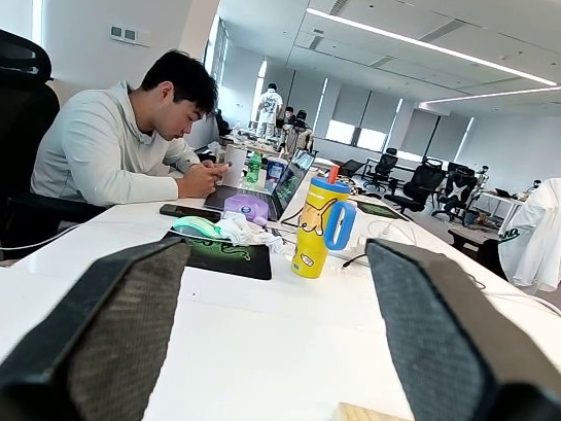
Query: Compute the depth of the point at column 536, row 194 in camera coordinates. Report lengths in cm.
Result: 177.2 cm
Query: camera to the point at column 285, row 388 distance pls
Report lengths in cm.
Result: 35.7 cm
Query: Depth check: is the point at column 4, row 54 in front of the point at column 70, row 252 from the camera's point of view? True or false?
Result: false
Query: Is the point at column 124, row 262 more than 4 cm from where the picture was taken? True or false?
Result: true
Query: What depth would a depth sensor at the camera report for the point at column 380, row 289? Report lengths in cm.
Result: 8.9 cm
Query: Where along the depth axis is the point at column 134, row 358, counting from the camera? Report lengths in cm.
Result: 6.6 cm
